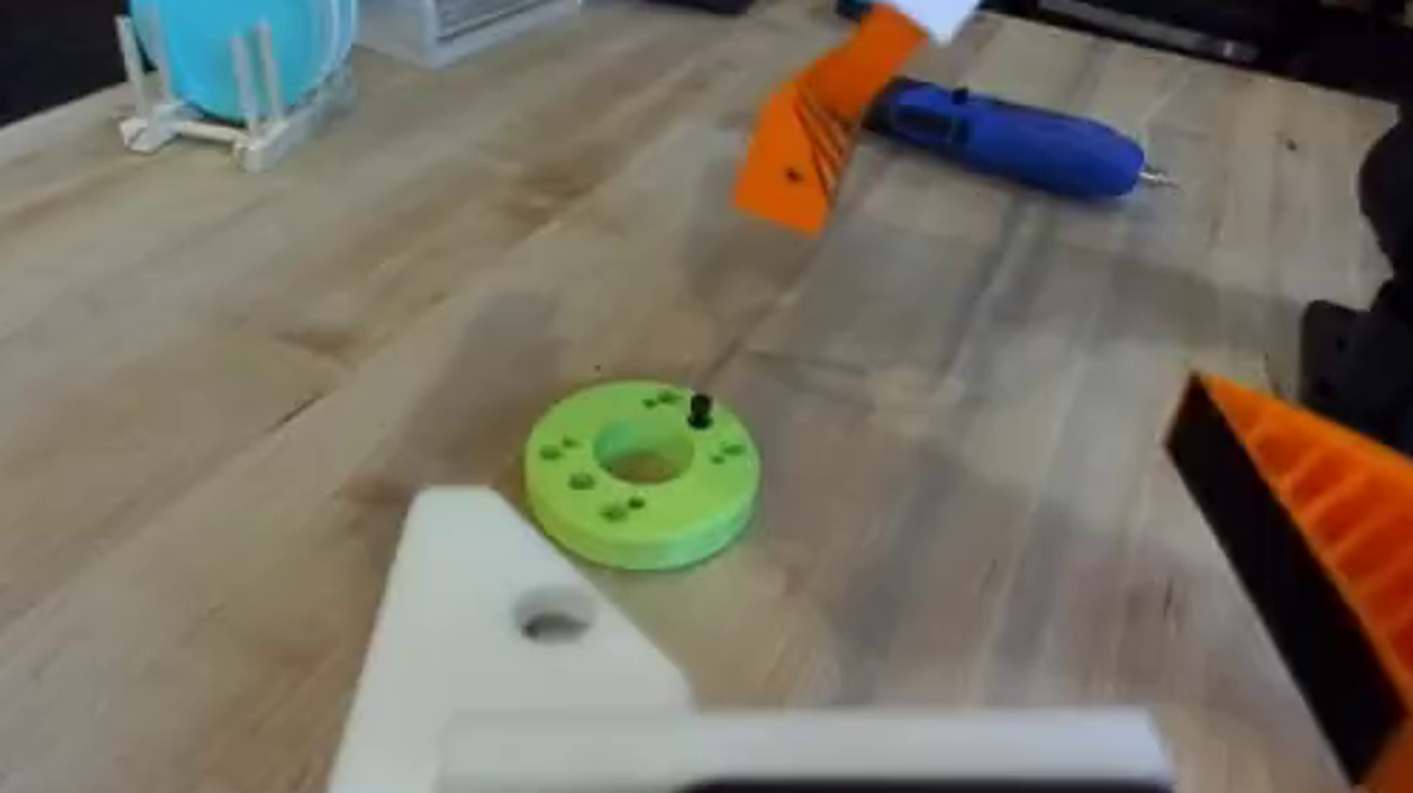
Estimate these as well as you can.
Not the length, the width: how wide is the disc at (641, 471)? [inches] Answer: 3.4
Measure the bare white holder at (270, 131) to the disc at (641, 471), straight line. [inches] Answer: 13.1
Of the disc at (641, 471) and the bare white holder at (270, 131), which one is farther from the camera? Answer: bare white holder
